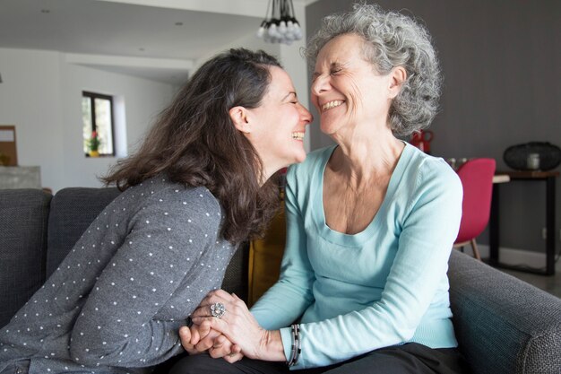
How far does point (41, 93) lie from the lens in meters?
9.00

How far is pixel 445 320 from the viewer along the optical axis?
124 cm

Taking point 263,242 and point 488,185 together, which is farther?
point 488,185

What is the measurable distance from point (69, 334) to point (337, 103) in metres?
0.88

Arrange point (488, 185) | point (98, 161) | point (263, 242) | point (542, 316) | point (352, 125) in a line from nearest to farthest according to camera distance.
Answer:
1. point (542, 316)
2. point (352, 125)
3. point (263, 242)
4. point (488, 185)
5. point (98, 161)

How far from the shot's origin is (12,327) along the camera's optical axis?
1.14 meters

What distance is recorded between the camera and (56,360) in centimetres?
110

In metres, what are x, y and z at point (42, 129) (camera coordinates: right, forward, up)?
(-4.42, 9.04, 1.07)

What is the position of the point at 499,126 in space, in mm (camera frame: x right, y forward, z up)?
(2090, 4641, 581)

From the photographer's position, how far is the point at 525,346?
0.99 m

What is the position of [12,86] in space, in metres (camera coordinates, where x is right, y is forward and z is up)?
(-4.83, 8.78, 1.81)

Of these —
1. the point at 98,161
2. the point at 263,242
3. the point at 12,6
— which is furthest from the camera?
the point at 98,161

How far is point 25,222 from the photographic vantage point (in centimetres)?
158

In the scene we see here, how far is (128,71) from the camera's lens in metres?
10.4

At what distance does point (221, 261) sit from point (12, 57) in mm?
9240

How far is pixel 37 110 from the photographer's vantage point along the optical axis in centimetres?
897

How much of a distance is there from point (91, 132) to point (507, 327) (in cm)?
1041

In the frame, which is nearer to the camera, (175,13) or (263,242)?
(263,242)

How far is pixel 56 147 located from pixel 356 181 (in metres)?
8.99

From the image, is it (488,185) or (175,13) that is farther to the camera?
(175,13)

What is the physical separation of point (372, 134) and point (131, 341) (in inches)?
31.5

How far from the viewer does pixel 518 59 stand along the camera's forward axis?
4.45m

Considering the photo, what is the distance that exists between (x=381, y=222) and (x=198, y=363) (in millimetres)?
547
